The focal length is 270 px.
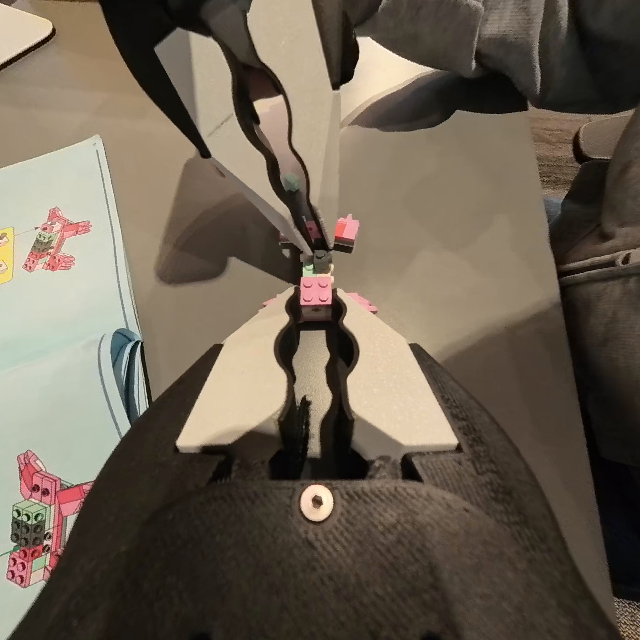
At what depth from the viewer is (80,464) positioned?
0.12m

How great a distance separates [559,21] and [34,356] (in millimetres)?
403

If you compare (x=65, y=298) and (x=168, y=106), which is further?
(x=65, y=298)

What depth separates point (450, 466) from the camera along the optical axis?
0.06 meters

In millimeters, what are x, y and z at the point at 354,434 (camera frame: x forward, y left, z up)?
(73, -9, -31)

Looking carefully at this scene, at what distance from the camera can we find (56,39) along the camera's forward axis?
291 mm

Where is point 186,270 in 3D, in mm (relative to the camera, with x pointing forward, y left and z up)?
(179, 89, 33)

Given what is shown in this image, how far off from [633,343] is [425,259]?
11.0 centimetres

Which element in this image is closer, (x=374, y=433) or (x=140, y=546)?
(x=140, y=546)

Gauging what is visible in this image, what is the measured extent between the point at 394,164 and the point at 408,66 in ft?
0.43

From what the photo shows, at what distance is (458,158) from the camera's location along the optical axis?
0.690 ft

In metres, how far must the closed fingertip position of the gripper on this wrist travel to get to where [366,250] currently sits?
0.05

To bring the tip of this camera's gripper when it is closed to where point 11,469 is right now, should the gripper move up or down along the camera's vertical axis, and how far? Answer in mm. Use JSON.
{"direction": "down", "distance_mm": 81}

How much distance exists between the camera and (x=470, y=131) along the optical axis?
22.1cm

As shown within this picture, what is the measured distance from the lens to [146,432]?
6.6cm

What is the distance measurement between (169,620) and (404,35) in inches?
12.10

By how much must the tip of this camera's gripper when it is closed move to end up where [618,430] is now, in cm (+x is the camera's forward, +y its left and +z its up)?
(0.6, -17.6, -8.1)

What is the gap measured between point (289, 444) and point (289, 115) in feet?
0.50

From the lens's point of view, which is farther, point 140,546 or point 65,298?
point 65,298

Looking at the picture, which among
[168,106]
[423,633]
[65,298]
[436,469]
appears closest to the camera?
[423,633]

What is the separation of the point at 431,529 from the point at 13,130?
0.40m

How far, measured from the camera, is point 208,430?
0.07m

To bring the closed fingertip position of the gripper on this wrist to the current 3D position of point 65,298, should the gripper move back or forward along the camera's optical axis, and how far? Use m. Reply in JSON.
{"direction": "forward", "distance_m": 0.019}

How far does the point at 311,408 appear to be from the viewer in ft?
0.47

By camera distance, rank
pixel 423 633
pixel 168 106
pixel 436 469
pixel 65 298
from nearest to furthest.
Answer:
pixel 423 633
pixel 436 469
pixel 168 106
pixel 65 298

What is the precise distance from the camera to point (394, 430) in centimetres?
6.7

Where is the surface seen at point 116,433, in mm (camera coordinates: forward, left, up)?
(123, 93, -52)
